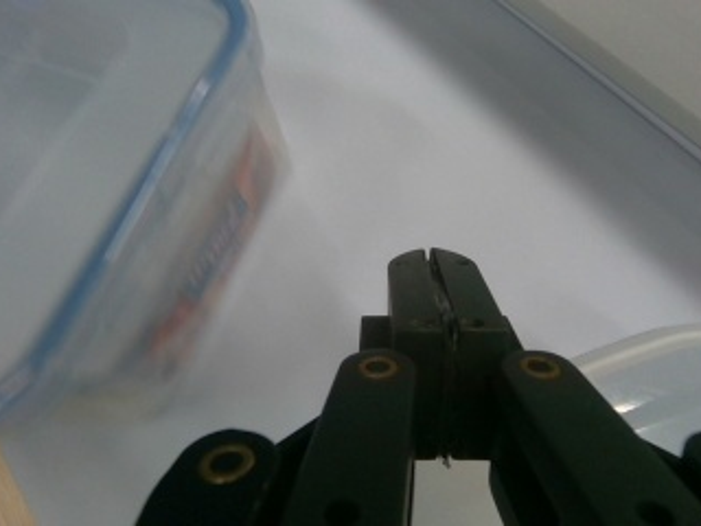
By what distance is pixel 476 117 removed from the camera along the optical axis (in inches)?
7.31

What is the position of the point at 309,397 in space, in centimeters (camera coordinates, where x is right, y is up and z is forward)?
(-1.3, -4.4, 15.7)

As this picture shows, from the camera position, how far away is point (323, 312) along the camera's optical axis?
0.17m

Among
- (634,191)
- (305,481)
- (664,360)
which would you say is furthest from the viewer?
(634,191)

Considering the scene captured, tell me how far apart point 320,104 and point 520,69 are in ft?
0.27

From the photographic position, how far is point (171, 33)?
21.7 centimetres

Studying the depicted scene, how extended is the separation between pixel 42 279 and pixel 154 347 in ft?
0.17

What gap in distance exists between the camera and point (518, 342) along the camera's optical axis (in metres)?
0.08

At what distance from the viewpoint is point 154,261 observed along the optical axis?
0.18 m

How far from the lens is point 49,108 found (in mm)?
209

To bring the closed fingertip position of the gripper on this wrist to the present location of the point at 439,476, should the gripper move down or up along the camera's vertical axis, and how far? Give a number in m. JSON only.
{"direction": "down", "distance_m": 0.059}

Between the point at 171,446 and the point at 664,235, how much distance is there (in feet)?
0.60

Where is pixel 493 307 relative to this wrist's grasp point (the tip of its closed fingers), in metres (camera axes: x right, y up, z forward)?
(0.008, -0.002, -0.027)

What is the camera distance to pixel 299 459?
6.2 cm

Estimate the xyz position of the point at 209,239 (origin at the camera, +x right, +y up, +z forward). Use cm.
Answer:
(-5.2, 0.9, 18.0)

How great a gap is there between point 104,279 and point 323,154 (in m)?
0.09

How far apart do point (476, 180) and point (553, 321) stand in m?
0.06

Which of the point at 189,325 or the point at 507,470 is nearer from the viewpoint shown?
the point at 507,470

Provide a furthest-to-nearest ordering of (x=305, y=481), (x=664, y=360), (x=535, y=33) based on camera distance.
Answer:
1. (x=535, y=33)
2. (x=664, y=360)
3. (x=305, y=481)

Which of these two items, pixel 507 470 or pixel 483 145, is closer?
pixel 507 470

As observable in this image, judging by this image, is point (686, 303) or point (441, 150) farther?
point (441, 150)

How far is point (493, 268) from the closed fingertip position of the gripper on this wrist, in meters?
0.06

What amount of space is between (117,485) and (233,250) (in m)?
0.08

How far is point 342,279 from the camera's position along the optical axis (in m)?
0.17

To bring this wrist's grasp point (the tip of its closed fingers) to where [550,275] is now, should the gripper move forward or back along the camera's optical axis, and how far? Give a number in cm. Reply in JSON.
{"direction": "forward", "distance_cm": 4.9}

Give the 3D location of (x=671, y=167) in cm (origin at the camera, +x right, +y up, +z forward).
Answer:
(12.0, 3.6, 16.8)

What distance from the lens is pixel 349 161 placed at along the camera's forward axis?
0.607 feet
